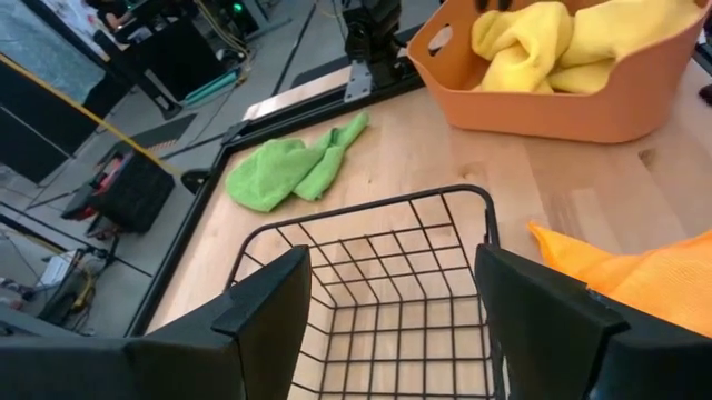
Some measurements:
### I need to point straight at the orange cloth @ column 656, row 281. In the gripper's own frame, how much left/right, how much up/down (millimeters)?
176 mm to the right, 67 mm down.

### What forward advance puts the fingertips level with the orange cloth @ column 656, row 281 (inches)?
3.9 in.

